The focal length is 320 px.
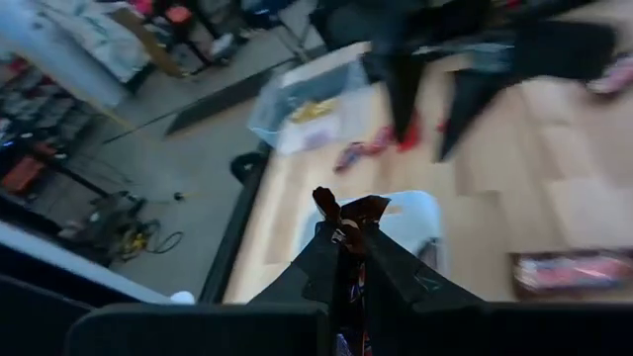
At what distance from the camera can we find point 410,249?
1.125 feet

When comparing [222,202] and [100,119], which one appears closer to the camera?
[222,202]

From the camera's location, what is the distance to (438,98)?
1.542ft

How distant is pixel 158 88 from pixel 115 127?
857 millimetres

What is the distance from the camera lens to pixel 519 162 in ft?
1.133

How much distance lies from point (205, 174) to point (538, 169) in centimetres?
248.2

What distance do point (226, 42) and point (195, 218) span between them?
101.37 inches

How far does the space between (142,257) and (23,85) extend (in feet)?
12.051

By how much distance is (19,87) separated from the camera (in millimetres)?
4107

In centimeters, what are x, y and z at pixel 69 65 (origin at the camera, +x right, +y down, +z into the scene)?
(-352.5, -162.9, 447.8)

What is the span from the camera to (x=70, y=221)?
9.570ft

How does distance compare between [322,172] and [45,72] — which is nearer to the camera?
[322,172]

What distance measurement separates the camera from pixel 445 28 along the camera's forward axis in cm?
20.0

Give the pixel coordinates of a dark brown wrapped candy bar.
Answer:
(352, 212)

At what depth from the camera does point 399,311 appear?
0.060 m

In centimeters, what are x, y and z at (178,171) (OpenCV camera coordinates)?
(-124.7, -8.4, 283.3)

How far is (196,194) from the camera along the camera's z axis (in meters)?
2.430

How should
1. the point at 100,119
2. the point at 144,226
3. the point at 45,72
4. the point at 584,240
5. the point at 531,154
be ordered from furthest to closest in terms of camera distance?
the point at 100,119, the point at 45,72, the point at 144,226, the point at 531,154, the point at 584,240
